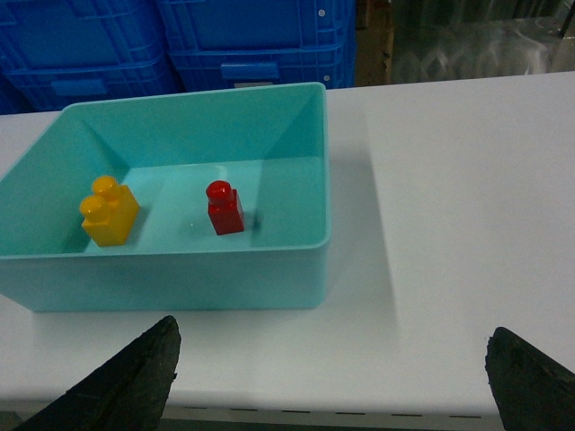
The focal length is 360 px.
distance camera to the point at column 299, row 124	42.8 centimeters
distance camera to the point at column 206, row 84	67.5 centimeters
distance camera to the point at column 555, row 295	31.2 centimeters
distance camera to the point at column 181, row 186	44.3 centimeters
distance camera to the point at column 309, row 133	43.7 centimeters
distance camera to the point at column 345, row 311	31.8 centimeters
